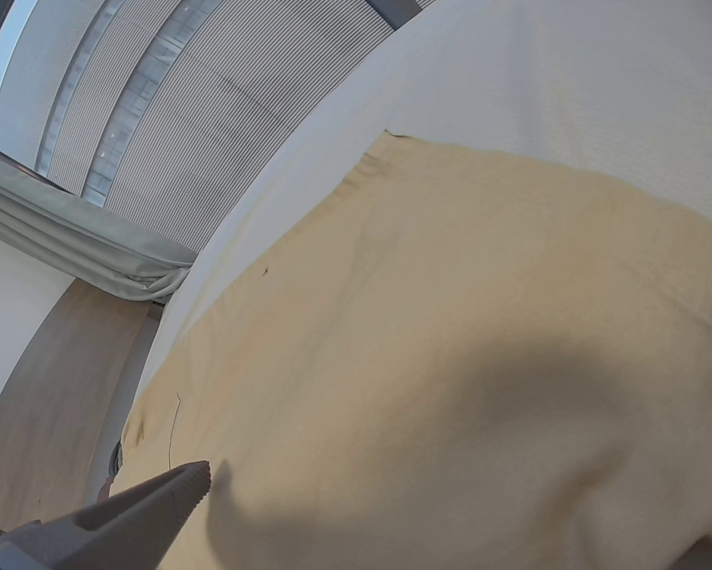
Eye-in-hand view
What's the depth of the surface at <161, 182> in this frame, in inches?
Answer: 36.6 in.
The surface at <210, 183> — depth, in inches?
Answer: 39.2 in.
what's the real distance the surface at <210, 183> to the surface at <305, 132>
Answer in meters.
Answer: 0.619 m.
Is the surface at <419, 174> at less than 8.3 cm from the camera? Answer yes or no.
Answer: No.
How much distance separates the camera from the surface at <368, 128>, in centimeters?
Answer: 27.2 cm.
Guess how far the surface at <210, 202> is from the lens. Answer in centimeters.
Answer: 103.0 cm.
